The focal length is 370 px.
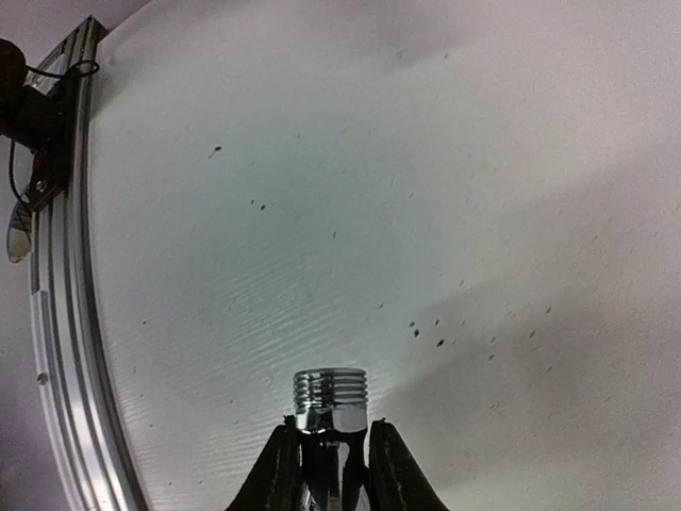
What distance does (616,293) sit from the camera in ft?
0.523

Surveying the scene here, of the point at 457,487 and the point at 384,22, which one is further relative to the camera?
the point at 384,22

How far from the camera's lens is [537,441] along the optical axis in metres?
0.155

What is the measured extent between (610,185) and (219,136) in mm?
270

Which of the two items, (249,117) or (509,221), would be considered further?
(249,117)

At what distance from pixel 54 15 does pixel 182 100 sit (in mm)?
334

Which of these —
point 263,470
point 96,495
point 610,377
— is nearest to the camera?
point 263,470

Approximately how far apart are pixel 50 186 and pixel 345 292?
321 millimetres

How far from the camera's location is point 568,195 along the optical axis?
0.179 meters

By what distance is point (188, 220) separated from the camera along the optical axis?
24.9 centimetres

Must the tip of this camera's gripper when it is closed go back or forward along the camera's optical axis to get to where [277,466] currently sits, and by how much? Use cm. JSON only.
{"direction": "back", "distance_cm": 2.5}

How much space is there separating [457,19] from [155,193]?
271 mm

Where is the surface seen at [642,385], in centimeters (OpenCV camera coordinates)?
(17.0, 7.1, 14.3)

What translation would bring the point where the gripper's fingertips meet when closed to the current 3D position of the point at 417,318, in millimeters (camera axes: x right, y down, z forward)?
(43, -18, 96)

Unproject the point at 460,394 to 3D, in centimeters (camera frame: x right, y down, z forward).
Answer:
(6.6, 7.2, 17.4)

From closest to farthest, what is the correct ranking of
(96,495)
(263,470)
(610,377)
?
(263,470) → (610,377) → (96,495)

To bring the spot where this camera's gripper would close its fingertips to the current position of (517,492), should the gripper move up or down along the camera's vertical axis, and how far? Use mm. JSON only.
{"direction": "down", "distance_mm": 75}

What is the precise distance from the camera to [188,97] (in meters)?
0.284

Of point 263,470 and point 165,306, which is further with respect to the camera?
point 165,306

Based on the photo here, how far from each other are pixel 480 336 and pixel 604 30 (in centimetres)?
25.4

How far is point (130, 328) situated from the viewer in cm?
24.5

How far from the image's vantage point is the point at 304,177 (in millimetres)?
230

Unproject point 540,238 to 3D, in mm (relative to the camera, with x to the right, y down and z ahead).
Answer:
(114, -9, 180)

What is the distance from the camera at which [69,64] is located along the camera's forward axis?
1.228ft

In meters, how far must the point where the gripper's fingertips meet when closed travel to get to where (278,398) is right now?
0.117

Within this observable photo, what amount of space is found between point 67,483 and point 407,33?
46.6 cm

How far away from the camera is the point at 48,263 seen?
0.281m
